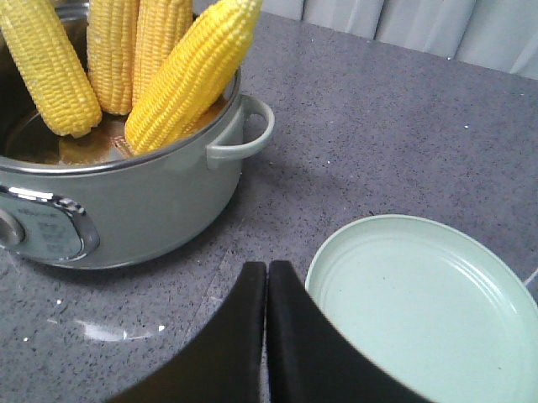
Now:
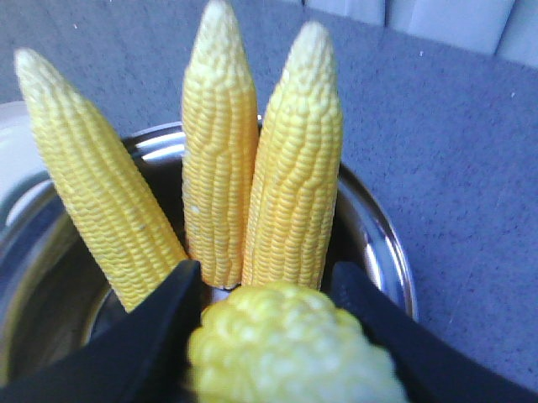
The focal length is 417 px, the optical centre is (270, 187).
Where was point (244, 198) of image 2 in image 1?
[132, 30]
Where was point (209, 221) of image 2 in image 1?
[108, 46]
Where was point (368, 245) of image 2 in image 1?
hidden
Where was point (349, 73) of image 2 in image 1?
hidden
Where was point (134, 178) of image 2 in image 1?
[53, 10]
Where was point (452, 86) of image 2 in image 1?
[276, 32]
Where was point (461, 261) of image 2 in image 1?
[283, 121]
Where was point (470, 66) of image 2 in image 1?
[288, 22]
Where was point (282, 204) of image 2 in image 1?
[159, 17]
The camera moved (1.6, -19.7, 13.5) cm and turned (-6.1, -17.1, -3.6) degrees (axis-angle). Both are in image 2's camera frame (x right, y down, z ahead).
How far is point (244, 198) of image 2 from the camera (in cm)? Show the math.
In image 1: (132, 30)
Lens distortion: small
Without the rotation = (132, 30) rotated by (6.1, 17.1, 3.6) degrees = (269, -19)
Parallax in y = -19 − 198 = -217 px
Pixels from centre = -19 − 187 = -206 px
Depth = (focal length × move down − pixels from centre × move ahead) ÷ parallax = (417 × (-19.7) − (-206) × 13.5) ÷ (-217) = (-8214.9 − (-2781)) ÷ (-217) = -5433.9 ÷ (-217) = 25.0 cm
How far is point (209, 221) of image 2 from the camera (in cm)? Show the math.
In image 1: (108, 46)
Lens distortion: small
Without the rotation = (108, 46) rotated by (6.1, 17.1, 3.6) degrees = (246, -1)
Parallax in y = -1 − 221 = -222 px
Pixels from centre = -1 − 187 = -188 px
Depth = (focal length × move down − pixels from centre × move ahead) ÷ parallax = (417 × (-19.7) − (-188) × 13.5) ÷ (-222) = (-8214.9 − (-2538)) ÷ (-222) = -5676.9 ÷ (-222) = 25.6 cm
